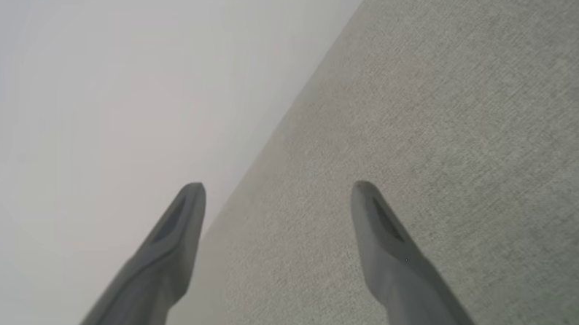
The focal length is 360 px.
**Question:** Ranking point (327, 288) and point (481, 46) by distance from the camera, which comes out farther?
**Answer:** Point (327, 288).

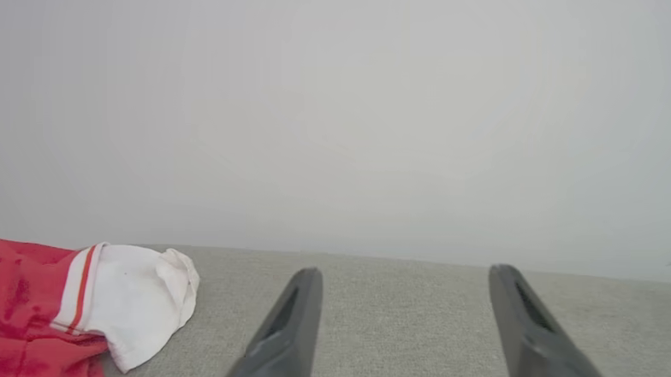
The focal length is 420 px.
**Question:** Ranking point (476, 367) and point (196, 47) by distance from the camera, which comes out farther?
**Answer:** Point (196, 47).

